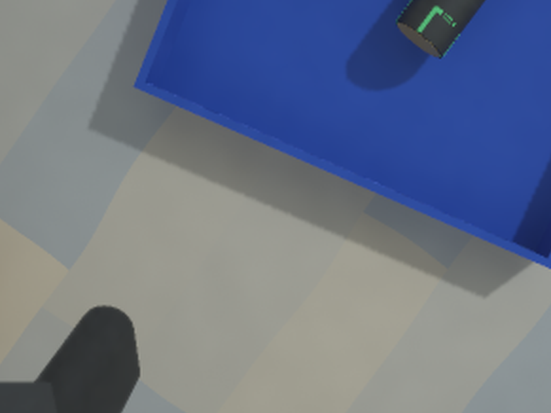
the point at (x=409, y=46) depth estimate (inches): 8.5
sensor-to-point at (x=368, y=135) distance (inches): 8.6
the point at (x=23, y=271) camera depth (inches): 9.3
